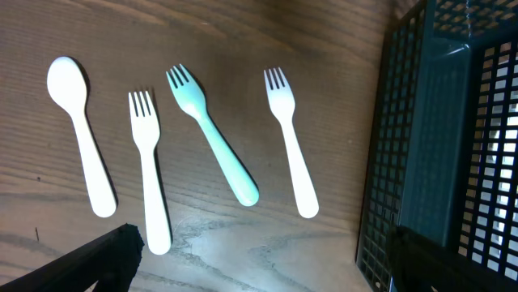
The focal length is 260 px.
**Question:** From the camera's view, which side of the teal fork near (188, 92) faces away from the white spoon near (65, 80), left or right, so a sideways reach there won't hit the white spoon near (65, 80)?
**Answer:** Right.

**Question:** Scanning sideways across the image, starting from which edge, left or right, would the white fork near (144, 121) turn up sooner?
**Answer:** Left.

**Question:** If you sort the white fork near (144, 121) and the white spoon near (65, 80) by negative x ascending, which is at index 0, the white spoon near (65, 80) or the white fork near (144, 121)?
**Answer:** The white fork.

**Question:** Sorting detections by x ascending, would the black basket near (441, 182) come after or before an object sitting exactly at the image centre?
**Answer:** After.

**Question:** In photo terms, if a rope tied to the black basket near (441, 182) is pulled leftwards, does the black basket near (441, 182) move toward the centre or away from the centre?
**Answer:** Toward the centre.

